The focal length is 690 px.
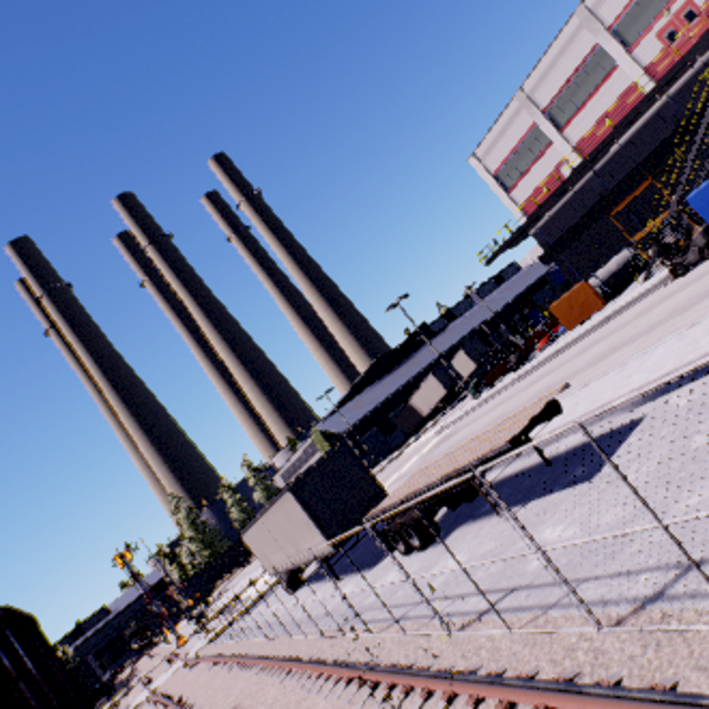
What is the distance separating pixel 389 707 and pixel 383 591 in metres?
9.38

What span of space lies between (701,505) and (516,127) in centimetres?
4283

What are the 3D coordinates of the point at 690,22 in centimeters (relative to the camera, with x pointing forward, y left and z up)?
(2943, -1646, 1622)

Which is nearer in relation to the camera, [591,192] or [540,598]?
[540,598]

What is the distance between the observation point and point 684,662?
5.59m

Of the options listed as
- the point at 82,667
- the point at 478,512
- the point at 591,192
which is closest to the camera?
the point at 478,512

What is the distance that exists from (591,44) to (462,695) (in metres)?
39.4

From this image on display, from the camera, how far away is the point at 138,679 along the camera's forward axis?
62531 millimetres

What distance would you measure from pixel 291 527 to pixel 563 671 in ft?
72.4

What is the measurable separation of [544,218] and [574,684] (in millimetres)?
46785

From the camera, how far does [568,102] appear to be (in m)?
41.8

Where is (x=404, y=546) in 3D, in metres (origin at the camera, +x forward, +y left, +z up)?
(20.99, -1.70, -5.38)

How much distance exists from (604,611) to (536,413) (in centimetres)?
691

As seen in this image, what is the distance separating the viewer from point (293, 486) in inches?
1002

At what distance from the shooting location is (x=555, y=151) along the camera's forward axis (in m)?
44.9

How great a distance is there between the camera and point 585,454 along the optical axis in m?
15.7

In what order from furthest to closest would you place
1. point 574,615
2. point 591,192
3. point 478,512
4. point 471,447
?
1. point 591,192
2. point 478,512
3. point 471,447
4. point 574,615

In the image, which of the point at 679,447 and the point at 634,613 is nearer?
the point at 634,613

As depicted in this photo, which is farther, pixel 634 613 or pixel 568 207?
pixel 568 207

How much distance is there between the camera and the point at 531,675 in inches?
296

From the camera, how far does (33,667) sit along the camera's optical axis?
14136 millimetres

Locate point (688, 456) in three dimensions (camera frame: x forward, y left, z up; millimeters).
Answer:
(10523, -5350, -1598)

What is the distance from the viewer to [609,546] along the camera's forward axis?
994 cm
